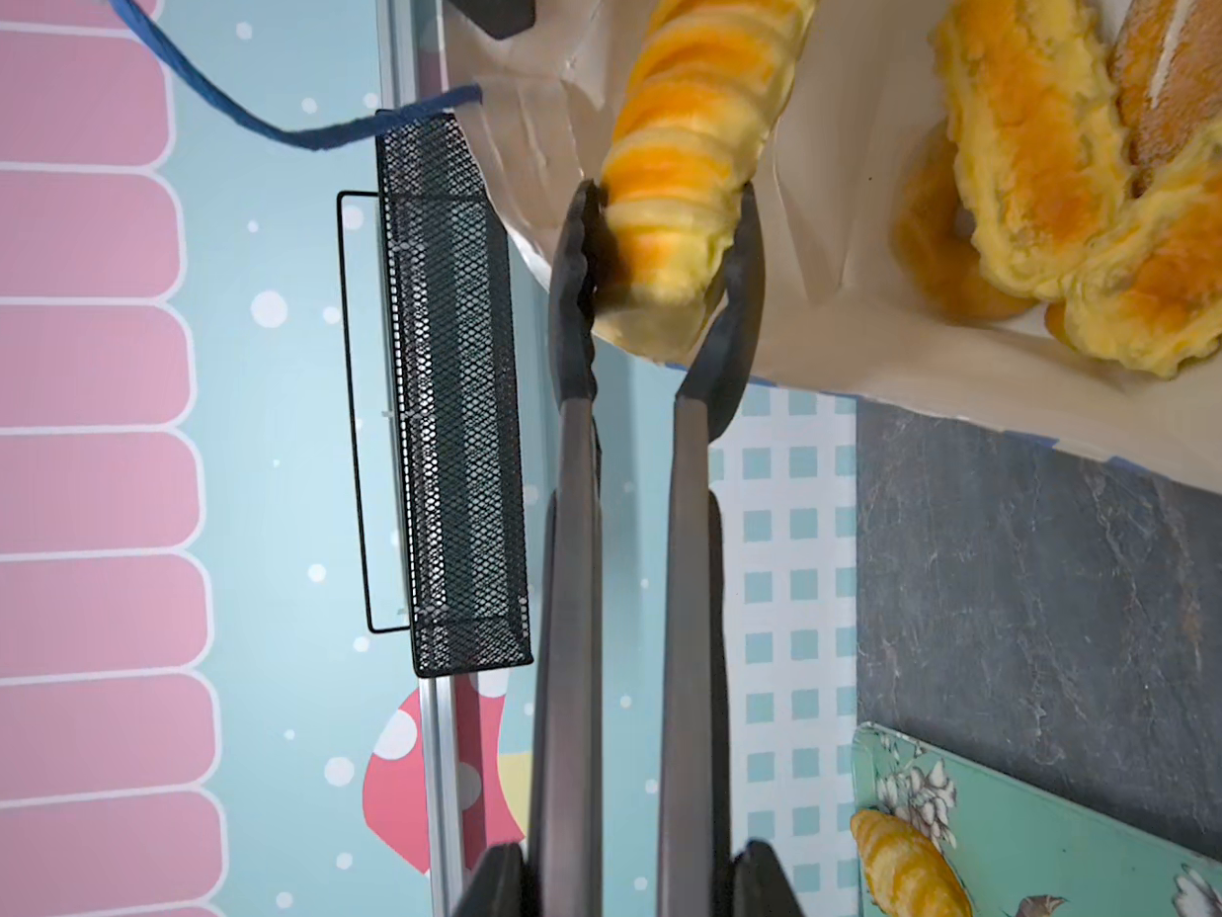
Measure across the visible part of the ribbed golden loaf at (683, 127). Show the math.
Actual span ≈ 3.8 cm
Edges: (623, 106), (761, 155)
Span in the image = √((761 − 623)² + (155 − 106)²) = 146 px
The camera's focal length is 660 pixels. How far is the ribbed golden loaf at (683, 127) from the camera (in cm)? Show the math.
Depth = focal length × actual span / span in the image = 660 × 3.8 / 146 = 17.2 cm
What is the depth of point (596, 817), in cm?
8.8
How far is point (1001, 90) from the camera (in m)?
0.295
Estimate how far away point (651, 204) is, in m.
0.162
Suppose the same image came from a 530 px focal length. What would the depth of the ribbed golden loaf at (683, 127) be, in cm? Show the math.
Depth = focal length × actual span / span in the image = 530 × 3.8 / 146 = 13.8 cm
